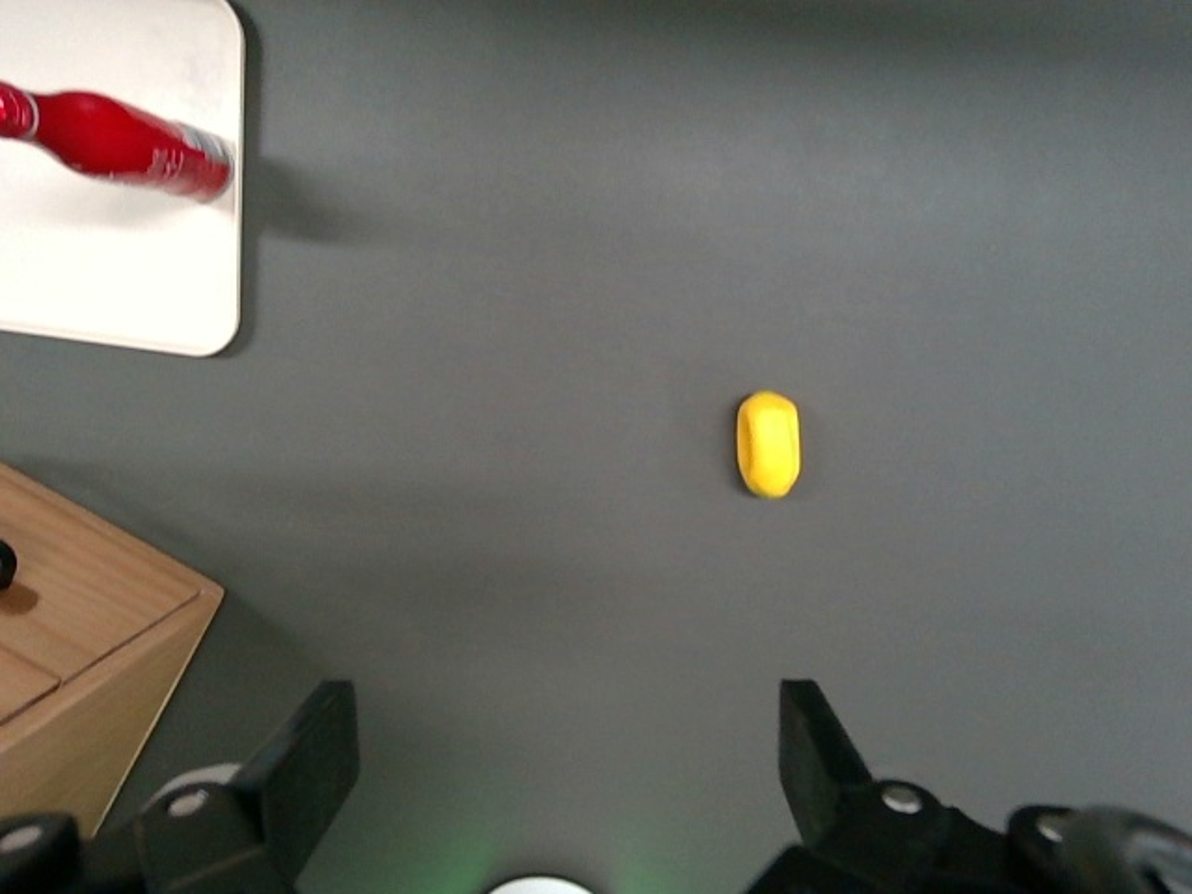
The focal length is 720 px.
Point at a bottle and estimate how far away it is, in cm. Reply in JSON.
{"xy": [108, 140], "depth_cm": 42.4}
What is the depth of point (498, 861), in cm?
67.2
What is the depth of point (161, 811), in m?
0.096
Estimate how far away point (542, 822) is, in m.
0.662
